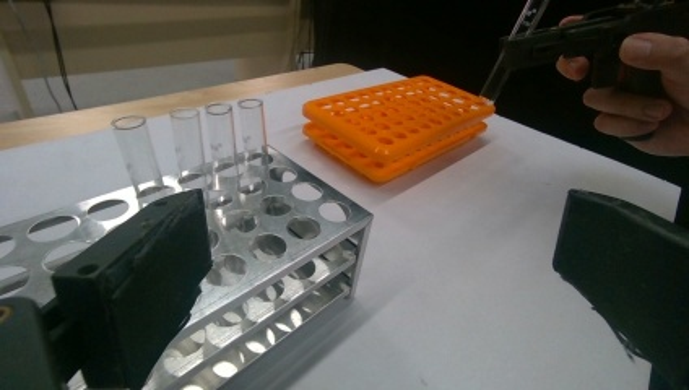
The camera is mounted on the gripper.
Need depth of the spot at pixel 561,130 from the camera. The depth is 39.4 inches.
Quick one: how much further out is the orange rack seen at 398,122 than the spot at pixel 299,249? 8.2 inches more distance.
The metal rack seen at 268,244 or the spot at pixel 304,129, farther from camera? The spot at pixel 304,129 is further.
